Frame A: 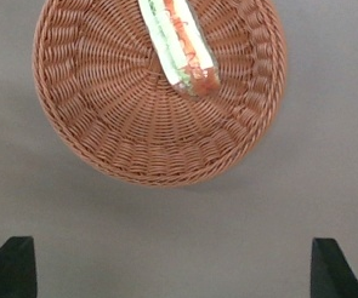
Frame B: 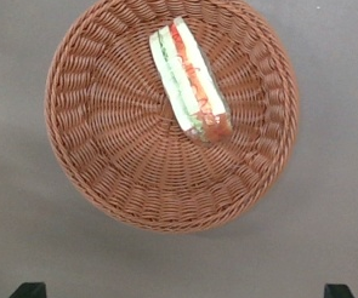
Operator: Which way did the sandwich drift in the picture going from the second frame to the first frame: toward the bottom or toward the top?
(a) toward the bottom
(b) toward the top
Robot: (b) toward the top
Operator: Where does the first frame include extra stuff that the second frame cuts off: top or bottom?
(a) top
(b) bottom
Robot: (b) bottom
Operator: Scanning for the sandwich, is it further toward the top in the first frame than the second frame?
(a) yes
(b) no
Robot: (a) yes
